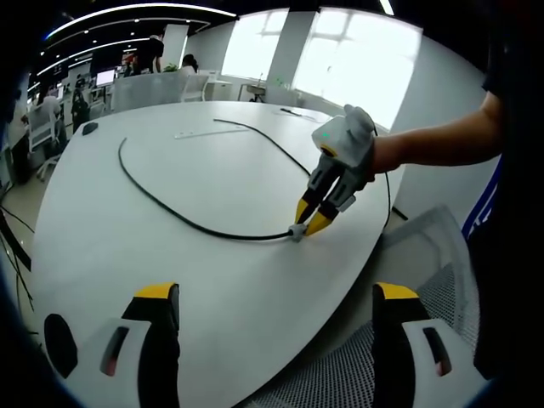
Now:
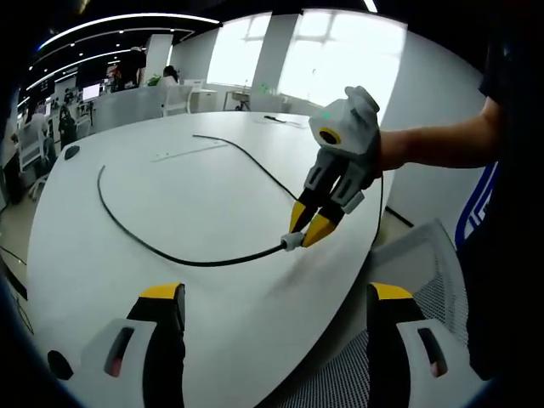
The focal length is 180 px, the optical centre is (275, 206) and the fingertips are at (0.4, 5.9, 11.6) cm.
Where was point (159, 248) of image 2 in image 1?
[182, 215]
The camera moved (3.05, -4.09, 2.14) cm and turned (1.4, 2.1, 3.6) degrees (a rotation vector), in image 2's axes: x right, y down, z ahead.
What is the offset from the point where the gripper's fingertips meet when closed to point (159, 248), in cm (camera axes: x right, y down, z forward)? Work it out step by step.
Same point in image 1: (182, 215)
Lens distortion: too large to triangulate
Depth by eye ≈ 24.3 cm
Right of the camera ≈ -18.8 cm
Down from the camera ≈ 6.9 cm
From the fingertips = (right, down, depth) - fingertips = (-18.8, 6.9, 24.3) - (0.4, 5.9, 11.6) = (-19.2, 1.0, 12.7) cm
Between the fingers? no
